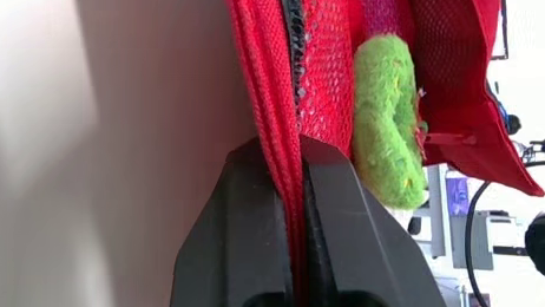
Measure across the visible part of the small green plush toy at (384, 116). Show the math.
Actual size ≈ 7.5 cm
Edge pixels: (377, 37), (394, 206)
Size in the image = sqrt((394 - 377)^2 + (206 - 37)^2) = 170 px
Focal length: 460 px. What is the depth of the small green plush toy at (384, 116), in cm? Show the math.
Distance from the camera = focal length * actual size / size in the image = 460 * 7.5 / 170 = 20.3 cm
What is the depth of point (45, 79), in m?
0.082
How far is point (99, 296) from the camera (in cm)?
8.4
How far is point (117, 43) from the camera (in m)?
0.095
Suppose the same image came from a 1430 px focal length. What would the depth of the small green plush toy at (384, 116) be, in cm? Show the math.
Distance from the camera = focal length * actual size / size in the image = 1430 * 7.5 / 170 = 63.1 cm
